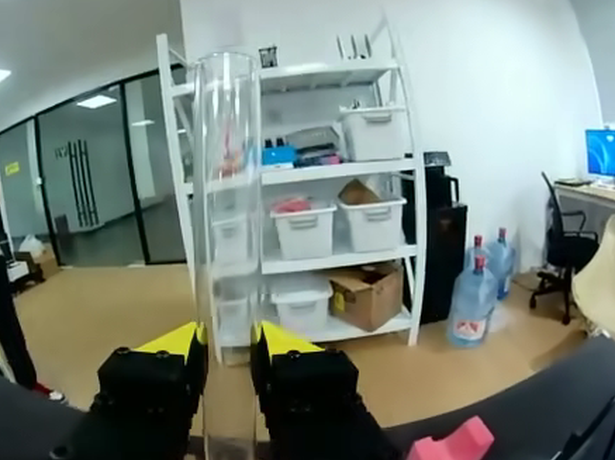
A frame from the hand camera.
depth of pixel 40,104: 102.4 inches
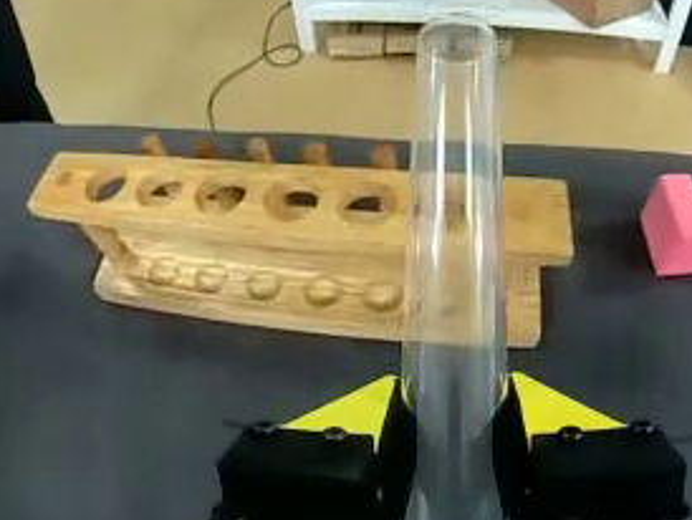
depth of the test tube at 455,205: 4.3 inches
